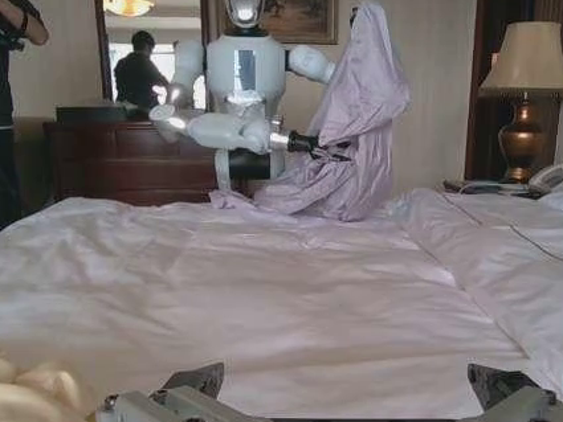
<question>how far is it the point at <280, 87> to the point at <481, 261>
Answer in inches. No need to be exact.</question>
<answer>Approximately 50 in.</answer>
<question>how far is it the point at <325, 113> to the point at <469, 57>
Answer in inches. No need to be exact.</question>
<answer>Approximately 102 in.</answer>
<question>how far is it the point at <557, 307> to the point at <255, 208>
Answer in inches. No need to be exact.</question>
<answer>Approximately 43 in.</answer>
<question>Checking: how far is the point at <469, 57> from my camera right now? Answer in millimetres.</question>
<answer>Approximately 3623 mm.</answer>
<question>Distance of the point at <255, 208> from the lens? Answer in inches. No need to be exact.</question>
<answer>Approximately 64 in.</answer>
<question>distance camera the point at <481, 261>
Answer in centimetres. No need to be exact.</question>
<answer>Approximately 90 cm.</answer>
